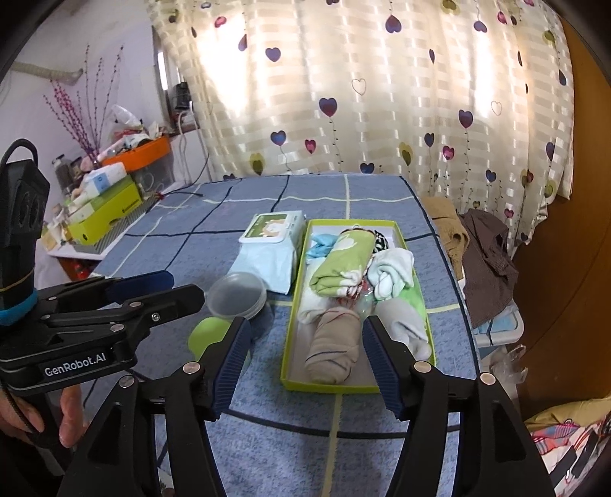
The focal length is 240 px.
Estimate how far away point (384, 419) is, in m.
0.18
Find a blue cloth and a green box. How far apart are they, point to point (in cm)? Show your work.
Blue cloth: pixel (325, 240), depth ≈ 32.0 cm
Green box: pixel (289, 384), depth ≈ 20.2 cm
Difference across the image ≈ 15.1 cm
Depth difference = 32.0 - 20.2 = 11.8 cm
Distance = √(difference across the image² + depth difference²) = √(15.1² + 11.8²) = 19.2 cm
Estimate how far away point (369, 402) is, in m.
0.20
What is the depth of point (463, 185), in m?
0.68
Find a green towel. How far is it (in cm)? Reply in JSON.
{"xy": [338, 276], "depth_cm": 23.6}
